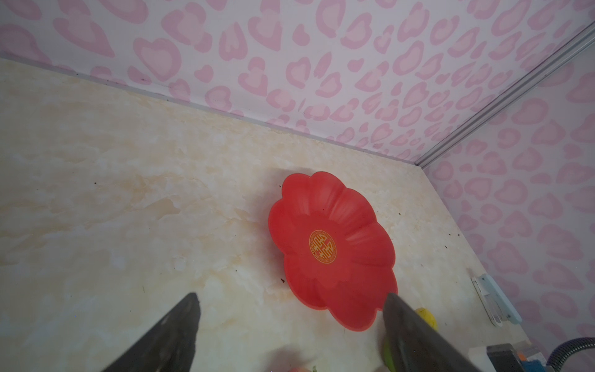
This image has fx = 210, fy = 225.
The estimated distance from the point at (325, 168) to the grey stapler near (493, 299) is 20.0 inches.
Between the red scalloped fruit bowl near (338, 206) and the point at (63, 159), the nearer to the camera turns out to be the point at (63, 159).
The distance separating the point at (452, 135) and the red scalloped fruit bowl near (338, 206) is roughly 24.2 inches.
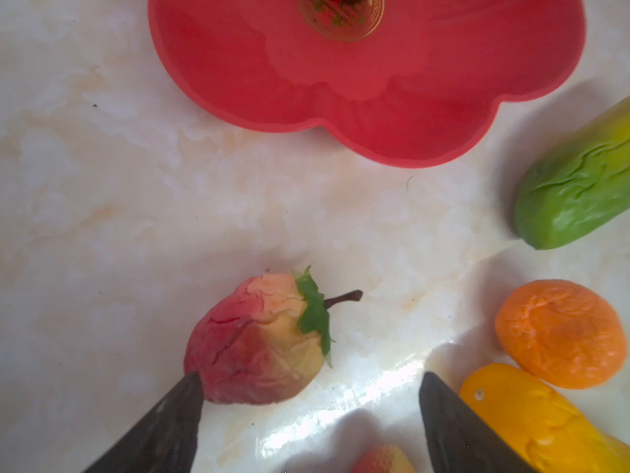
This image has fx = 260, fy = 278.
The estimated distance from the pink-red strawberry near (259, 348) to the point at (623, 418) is 9.6 inches.
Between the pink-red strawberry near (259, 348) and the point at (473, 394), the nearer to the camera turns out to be the pink-red strawberry near (259, 348).
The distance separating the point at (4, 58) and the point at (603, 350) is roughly 13.2 inches.
